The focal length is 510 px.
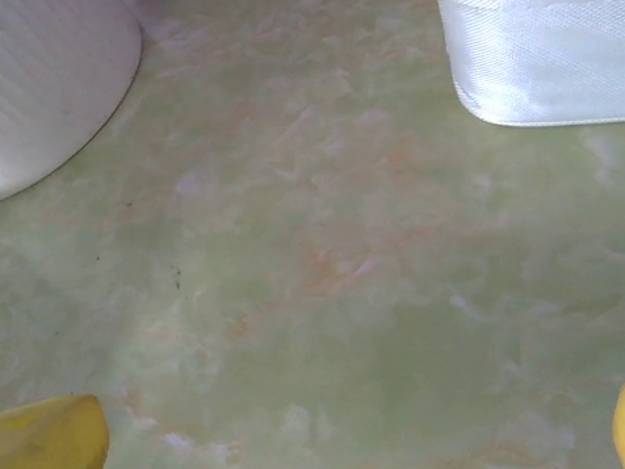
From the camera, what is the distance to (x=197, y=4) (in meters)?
0.421

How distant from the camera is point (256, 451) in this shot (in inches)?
8.88

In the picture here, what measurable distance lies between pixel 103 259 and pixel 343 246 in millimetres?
154

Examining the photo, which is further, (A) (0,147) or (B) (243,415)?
(A) (0,147)

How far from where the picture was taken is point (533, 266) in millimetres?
217

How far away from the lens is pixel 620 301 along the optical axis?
0.645 ft

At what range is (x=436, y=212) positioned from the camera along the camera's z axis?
247 millimetres

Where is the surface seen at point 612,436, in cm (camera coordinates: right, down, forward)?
(10.8, 7.3, 17.8)

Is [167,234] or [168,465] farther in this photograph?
[167,234]

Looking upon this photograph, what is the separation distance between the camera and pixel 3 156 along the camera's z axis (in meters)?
0.352

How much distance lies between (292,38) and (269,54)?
1.9 cm

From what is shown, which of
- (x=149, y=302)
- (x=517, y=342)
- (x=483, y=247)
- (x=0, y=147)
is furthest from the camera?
(x=0, y=147)

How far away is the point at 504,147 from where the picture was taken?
24.9cm

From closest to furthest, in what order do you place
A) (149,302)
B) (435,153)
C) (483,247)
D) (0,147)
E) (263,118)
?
(483,247) < (435,153) < (149,302) < (263,118) < (0,147)

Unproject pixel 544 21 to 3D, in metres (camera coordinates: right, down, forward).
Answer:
(0.091, -0.084, 0.191)

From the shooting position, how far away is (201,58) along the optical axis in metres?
0.381

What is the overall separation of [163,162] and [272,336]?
0.154 metres

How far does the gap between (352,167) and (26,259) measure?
0.223m

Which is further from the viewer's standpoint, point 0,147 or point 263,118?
point 0,147

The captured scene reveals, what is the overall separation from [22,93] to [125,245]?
123mm

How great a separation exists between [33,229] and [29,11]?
140 mm

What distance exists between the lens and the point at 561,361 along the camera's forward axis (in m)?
0.195

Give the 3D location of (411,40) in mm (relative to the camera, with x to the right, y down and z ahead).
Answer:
(62, -121, 310)
